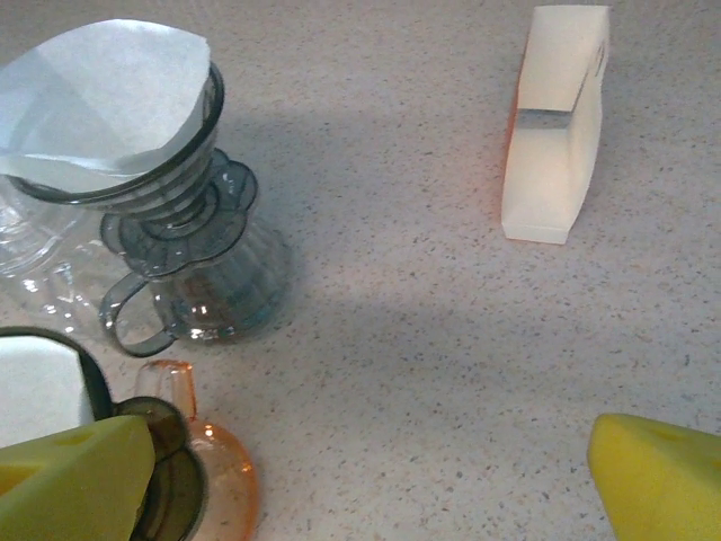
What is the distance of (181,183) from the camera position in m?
0.20

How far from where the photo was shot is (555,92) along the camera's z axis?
369 millimetres

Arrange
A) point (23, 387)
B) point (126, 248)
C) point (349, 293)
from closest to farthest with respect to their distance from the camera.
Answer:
point (23, 387) → point (126, 248) → point (349, 293)

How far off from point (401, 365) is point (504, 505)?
0.10 metres

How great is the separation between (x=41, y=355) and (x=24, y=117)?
12.7 cm

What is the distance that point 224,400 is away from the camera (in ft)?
1.00

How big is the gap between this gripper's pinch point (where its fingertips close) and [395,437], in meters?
0.20

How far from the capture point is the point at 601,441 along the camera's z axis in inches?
3.52

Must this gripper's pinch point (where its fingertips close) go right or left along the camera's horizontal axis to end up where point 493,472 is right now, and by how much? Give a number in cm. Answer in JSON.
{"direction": "right", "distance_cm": 7.9}

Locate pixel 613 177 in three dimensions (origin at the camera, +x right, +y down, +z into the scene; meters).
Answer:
(0.212, -0.082, 0.370)

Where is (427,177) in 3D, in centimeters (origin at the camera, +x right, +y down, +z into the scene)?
(5.8, -8.6, 39.0)

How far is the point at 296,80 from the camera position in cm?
47.7

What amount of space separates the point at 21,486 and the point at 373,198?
1.113 ft

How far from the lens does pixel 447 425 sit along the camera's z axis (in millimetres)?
283

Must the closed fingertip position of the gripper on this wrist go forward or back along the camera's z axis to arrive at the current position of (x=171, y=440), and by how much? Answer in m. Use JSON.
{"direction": "forward", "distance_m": 0.108}

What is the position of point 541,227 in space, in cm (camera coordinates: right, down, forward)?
(14.0, -3.7, 34.3)

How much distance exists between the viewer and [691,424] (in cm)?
26.9

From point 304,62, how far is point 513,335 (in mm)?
376

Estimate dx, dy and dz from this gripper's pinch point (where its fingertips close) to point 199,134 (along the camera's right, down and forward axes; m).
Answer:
(-0.072, -0.096, 0.099)

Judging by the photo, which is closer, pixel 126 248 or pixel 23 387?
pixel 23 387

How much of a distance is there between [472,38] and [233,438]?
1.527 ft

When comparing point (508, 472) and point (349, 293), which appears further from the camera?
point (349, 293)

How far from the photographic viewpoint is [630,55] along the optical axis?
1.457 ft

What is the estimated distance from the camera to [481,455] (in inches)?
10.71

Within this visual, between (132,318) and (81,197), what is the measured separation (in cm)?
16.8

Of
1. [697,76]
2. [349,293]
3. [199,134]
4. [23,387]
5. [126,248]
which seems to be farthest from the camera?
[697,76]

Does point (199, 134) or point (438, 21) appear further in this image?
point (438, 21)
